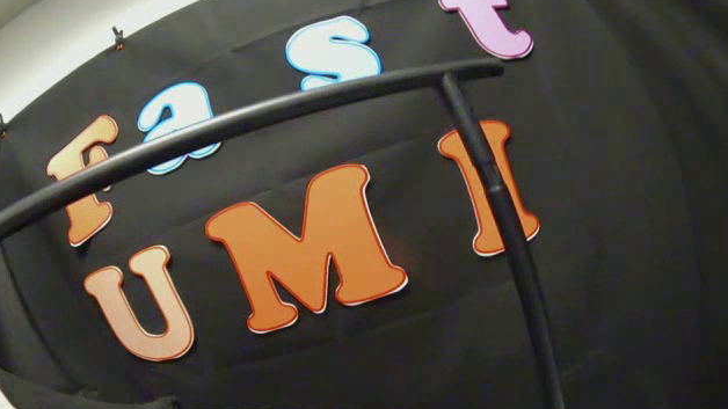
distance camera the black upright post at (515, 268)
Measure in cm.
The depth is 26.4 centimetres.
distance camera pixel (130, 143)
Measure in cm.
The depth is 85.0 centimetres.
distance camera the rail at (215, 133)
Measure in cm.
The depth is 21.1 centimetres.
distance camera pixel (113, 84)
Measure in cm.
The depth is 86.7 centimetres.
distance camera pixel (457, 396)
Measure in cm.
The depth is 78.3 centimetres.
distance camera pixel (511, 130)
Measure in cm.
The depth is 83.6 centimetres.
